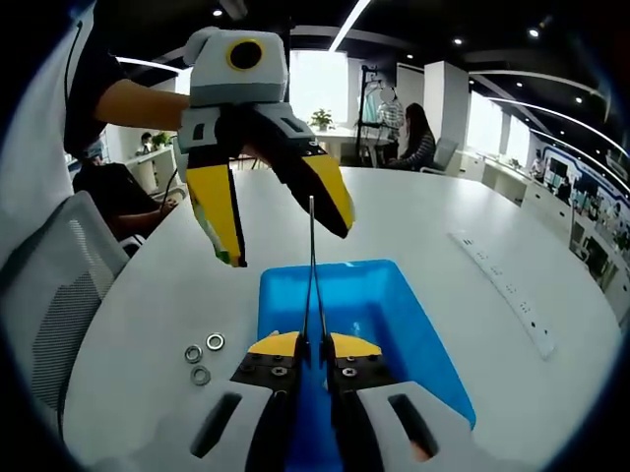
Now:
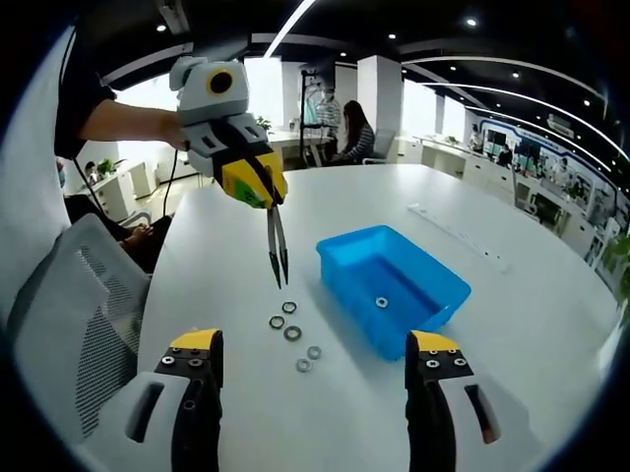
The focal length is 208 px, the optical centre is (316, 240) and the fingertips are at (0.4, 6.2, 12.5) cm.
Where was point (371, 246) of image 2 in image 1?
[364, 288]
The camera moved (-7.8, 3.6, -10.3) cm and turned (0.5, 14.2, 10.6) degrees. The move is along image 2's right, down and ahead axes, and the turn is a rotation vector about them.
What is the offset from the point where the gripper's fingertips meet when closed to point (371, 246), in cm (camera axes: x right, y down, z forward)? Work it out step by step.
Match in image 1: (364, 288)
Lens distortion: small
Corrected for the turn = (364, 288) rotated by (-0.5, -14.2, -10.6) degrees = (320, 284)
Shift in x = 320 - 371 = -51 px
Pixels from centre = 320 - 316 = 4 px
Depth = (focal length * move right - pixels from centre * move ahead) / shift = (208 * (-7.8) - 4 * (-10.3)) / (-51) = (-1622.4 - (-41.2)) / (-51) = -1581.2 / (-51) = 31.0 cm
Right of the camera ≈ 8.4 cm
Down from the camera ≈ 0.9 cm
From the fingertips = (right, down, depth) - fingertips = (8.4, 0.9, 31.0) - (0.4, 6.2, 12.5) = (8.0, -5.3, 18.5) cm
Is that point where the fingertips would close? no
